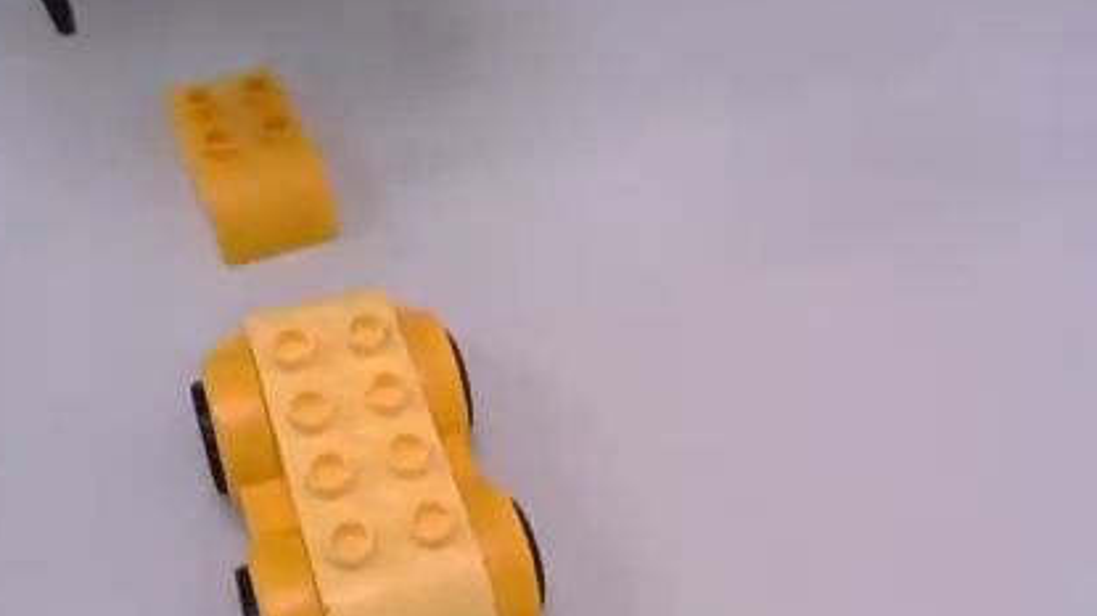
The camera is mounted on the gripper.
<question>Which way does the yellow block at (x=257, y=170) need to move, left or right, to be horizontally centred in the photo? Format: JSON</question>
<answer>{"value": "right"}</answer>
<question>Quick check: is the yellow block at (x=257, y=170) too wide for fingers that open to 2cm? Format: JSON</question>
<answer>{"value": true}</answer>
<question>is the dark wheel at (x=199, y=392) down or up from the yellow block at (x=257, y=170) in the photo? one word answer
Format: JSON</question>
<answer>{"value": "down"}</answer>
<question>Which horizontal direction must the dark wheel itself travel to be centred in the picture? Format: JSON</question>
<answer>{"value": "right"}</answer>
